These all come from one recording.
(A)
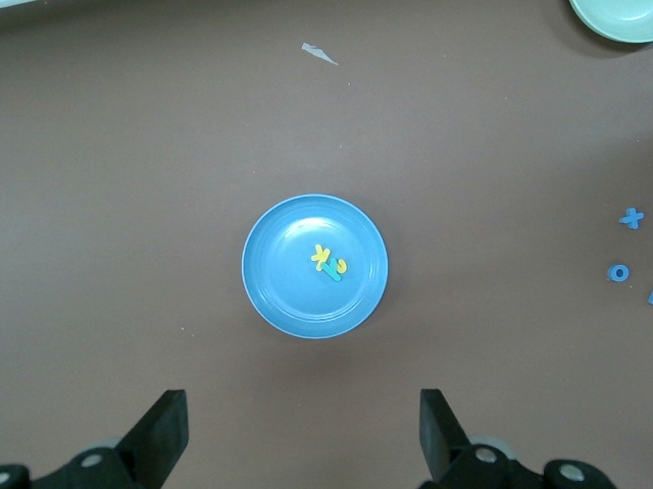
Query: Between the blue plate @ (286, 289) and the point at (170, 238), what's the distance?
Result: Best guess: 17.8 cm.
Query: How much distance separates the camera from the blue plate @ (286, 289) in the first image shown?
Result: Roughly 55.5 cm.
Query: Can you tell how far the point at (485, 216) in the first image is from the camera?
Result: That's 55.4 cm.
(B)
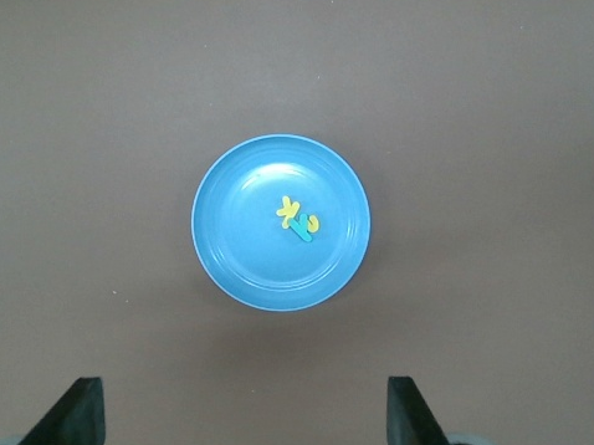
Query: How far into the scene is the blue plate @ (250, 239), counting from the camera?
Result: Maybe 55.2 cm.
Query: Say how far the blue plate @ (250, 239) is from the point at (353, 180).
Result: It's about 13.4 cm.
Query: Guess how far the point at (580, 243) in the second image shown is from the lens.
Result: 57.6 cm from the camera.
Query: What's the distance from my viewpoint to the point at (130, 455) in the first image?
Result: 11.2 cm, roughly.
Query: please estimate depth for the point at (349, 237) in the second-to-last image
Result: I'd say 55.0 cm.
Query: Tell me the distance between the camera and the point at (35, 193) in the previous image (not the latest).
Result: 55.2 cm, roughly.
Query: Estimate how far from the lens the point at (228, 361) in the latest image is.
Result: Roughly 57.4 cm from the viewpoint.
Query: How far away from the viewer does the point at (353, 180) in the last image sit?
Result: Somewhere near 53.1 cm.
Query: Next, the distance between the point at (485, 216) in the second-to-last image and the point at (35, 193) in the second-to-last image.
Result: It's about 63.4 cm.
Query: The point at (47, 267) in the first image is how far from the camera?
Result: 56.0 cm or so.
